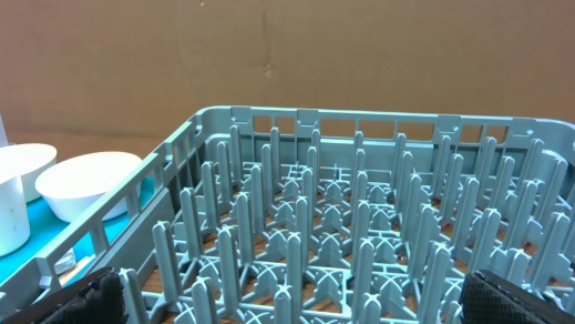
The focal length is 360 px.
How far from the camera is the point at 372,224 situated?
406 millimetres

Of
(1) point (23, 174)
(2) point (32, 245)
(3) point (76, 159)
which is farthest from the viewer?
(3) point (76, 159)

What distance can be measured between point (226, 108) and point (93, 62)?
31.3 cm

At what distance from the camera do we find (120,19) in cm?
60.2

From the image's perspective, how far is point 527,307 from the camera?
0.07m

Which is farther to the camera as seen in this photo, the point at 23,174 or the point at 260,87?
the point at 260,87

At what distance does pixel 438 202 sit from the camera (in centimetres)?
46.8

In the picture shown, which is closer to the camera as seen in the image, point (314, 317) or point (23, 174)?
point (314, 317)

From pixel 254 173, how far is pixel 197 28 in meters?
0.33

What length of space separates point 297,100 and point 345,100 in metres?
0.08

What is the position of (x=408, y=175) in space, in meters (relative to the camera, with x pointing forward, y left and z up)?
(0.399, -0.135, -0.015)

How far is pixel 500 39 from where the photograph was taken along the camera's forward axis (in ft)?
1.68

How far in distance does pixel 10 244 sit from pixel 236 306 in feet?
0.86

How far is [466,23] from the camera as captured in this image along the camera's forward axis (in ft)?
1.68

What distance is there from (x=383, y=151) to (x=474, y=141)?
0.413 ft

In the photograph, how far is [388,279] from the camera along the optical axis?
1.020 ft

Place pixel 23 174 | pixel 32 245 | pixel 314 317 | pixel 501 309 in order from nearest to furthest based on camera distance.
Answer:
pixel 501 309
pixel 314 317
pixel 32 245
pixel 23 174

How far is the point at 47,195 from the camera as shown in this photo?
1.318 feet

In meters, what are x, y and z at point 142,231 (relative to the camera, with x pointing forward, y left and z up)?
(0.344, 0.138, -0.066)

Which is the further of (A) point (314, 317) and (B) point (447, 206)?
(B) point (447, 206)

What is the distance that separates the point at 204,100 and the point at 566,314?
619mm

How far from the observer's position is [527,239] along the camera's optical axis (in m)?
0.38

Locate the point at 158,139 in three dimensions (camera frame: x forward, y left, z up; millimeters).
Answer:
(682, 243, 43)
